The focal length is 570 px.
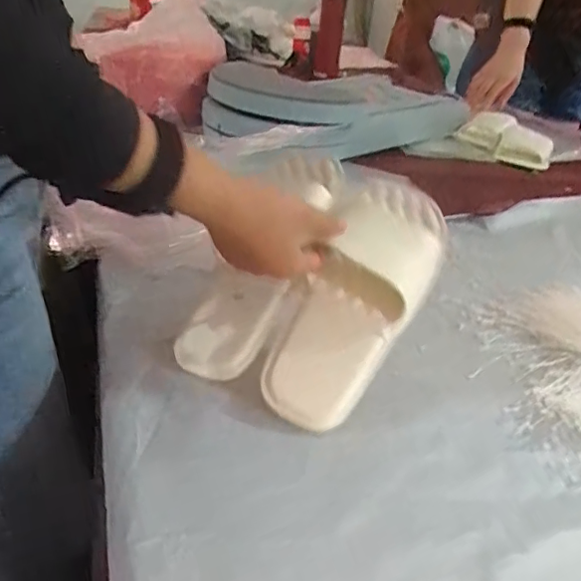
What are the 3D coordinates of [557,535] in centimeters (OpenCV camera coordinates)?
(18.0, 16.5, 38.1)

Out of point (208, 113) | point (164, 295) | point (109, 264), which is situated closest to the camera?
point (164, 295)

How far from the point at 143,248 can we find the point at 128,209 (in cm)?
28.3

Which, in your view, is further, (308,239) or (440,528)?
(308,239)

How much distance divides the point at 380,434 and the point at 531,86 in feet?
4.198

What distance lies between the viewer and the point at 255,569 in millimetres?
342

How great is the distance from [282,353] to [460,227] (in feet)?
1.416

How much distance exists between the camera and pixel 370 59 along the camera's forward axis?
2.066 metres

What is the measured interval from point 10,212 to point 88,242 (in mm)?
261

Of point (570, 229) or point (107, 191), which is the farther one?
point (570, 229)

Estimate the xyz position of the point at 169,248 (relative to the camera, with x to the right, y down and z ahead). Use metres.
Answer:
(-0.137, -0.048, 0.643)

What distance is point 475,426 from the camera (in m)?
0.463

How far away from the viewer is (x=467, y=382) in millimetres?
511

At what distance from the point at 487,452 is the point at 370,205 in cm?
22.8

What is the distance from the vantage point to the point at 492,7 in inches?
57.02

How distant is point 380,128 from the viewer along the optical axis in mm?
989

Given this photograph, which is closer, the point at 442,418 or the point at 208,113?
the point at 442,418

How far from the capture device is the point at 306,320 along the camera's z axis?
0.469m

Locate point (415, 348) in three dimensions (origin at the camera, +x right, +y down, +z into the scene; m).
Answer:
(0.118, 0.055, 0.536)

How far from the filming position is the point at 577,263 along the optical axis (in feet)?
2.490

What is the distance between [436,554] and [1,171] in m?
0.378

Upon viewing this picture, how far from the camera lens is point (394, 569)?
0.349 meters

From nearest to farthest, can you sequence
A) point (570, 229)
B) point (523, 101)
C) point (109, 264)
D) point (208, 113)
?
1. point (109, 264)
2. point (570, 229)
3. point (208, 113)
4. point (523, 101)
